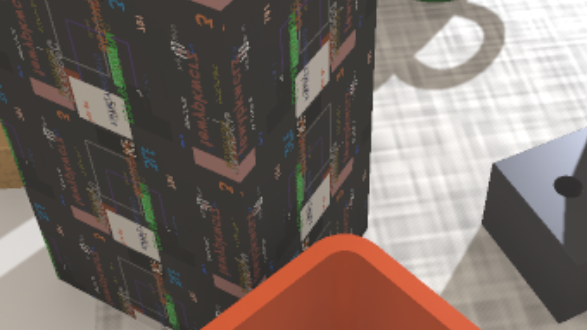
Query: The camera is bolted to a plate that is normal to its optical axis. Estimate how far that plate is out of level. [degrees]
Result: 43
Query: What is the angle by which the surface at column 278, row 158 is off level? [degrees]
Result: 90
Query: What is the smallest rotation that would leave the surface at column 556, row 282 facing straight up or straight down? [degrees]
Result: 90
